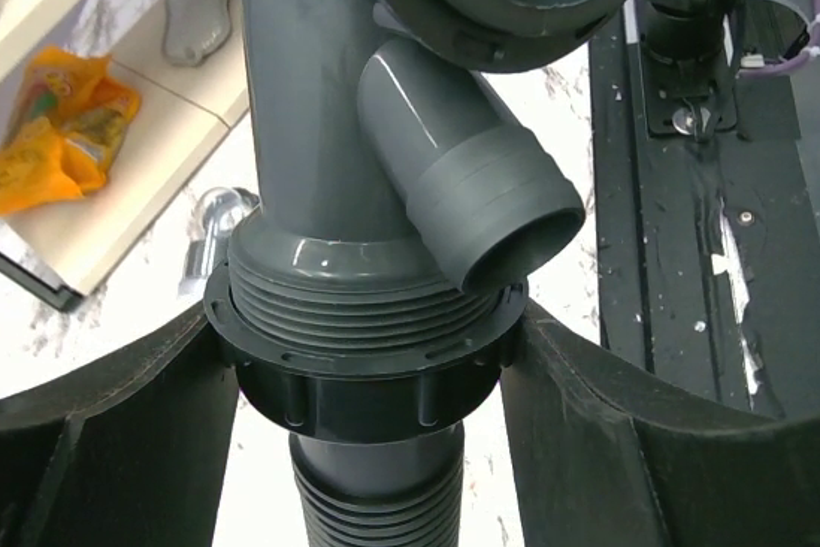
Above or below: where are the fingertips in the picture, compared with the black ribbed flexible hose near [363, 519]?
In the picture, the fingertips are above the black ribbed flexible hose near [363, 519].

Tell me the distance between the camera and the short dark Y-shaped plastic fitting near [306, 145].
The image puts the short dark Y-shaped plastic fitting near [306, 145] at a depth of 3.8 inches.

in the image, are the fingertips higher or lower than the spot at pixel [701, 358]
The fingertips are higher in the image.

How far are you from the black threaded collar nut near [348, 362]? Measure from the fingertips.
The gap from the gripper tips to the black threaded collar nut near [348, 362] is around 1.9 inches.

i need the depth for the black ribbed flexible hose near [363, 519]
The camera is separated from the black ribbed flexible hose near [363, 519] by 5.4 inches.

